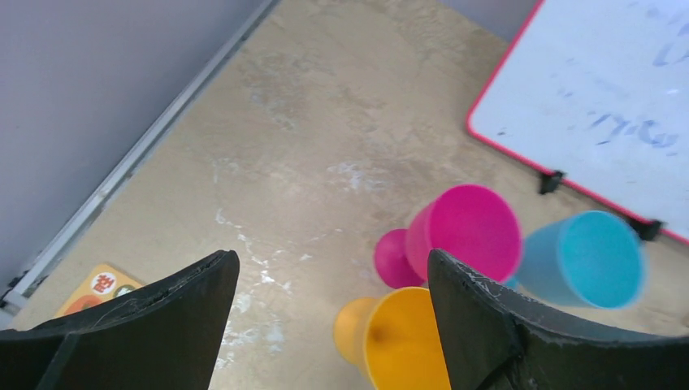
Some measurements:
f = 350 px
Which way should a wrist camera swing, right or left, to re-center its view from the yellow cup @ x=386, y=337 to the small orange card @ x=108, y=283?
Left.
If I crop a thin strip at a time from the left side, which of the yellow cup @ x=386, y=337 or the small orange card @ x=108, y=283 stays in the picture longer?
The yellow cup.
